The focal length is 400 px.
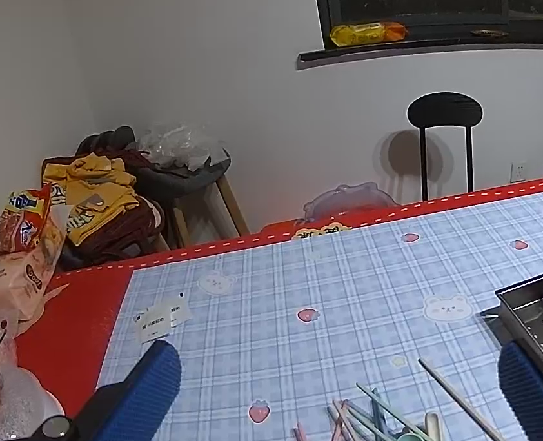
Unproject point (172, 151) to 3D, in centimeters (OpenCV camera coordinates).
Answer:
(-29.6, -20.3, 114.2)

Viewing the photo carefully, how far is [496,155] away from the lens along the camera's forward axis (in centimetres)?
143.0

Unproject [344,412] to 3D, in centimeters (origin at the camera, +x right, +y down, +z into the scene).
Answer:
(7.4, 20.9, 39.1)

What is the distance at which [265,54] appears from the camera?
1.24 meters

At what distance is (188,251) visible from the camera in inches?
28.87

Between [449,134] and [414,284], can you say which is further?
[449,134]

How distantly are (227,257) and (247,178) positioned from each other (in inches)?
31.07

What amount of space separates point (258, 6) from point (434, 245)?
0.98 meters

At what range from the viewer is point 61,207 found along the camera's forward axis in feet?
2.96

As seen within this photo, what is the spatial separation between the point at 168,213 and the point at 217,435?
34.42 inches

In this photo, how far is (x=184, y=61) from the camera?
123.6 cm

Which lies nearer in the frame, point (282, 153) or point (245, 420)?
point (245, 420)

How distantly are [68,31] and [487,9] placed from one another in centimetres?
154.7

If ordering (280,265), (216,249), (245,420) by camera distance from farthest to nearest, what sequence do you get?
(216,249)
(280,265)
(245,420)

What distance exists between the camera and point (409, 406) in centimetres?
37.6

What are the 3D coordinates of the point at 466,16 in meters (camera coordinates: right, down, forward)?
(0.713, -0.802, 1.248)

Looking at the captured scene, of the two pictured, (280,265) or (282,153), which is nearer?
(280,265)

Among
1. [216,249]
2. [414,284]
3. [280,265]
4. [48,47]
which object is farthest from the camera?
[48,47]

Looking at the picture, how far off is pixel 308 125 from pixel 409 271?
0.90 metres

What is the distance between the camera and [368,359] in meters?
0.44

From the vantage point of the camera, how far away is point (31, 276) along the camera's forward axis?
2.257 feet

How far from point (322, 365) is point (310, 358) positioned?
2.0 centimetres

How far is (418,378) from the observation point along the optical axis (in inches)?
15.82
